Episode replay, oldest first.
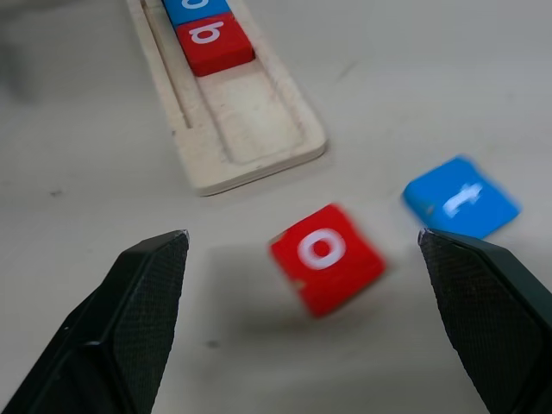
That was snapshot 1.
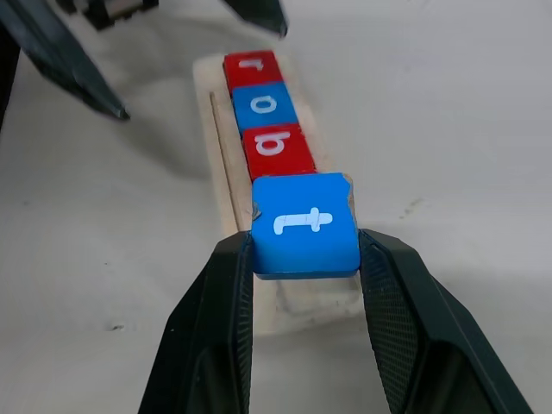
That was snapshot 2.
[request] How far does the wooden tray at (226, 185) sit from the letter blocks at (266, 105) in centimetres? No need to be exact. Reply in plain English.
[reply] Straight-line distance, the letter blocks at (266, 105) to the wooden tray at (226, 185): 5 cm.
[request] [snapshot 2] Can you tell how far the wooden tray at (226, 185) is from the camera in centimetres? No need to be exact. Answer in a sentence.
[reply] The camera sees the wooden tray at (226, 185) at a depth of 17 cm.
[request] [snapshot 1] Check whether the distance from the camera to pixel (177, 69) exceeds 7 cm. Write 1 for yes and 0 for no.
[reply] 1
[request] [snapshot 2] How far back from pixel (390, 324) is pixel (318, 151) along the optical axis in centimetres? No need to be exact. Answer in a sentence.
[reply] The extra depth of pixel (318, 151) over pixel (390, 324) is 11 cm.
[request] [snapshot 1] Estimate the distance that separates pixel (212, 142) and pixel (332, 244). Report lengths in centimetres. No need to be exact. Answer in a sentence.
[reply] From pixel (212, 142) to pixel (332, 244) it is 7 cm.
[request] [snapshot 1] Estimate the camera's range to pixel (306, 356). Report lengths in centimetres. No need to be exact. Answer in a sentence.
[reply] The camera is separated from pixel (306, 356) by 10 cm.
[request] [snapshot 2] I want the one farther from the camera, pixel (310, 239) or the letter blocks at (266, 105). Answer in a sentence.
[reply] In terms of distance to the camera, between pixel (310, 239) and the letter blocks at (266, 105) the larger belongs to the letter blocks at (266, 105).
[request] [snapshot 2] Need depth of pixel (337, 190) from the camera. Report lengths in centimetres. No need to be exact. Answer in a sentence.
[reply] By my estimate, pixel (337, 190) is 10 cm from the camera.
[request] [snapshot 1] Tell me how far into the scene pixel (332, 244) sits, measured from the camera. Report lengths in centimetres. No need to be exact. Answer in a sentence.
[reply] The camera sees pixel (332, 244) at a depth of 12 cm.
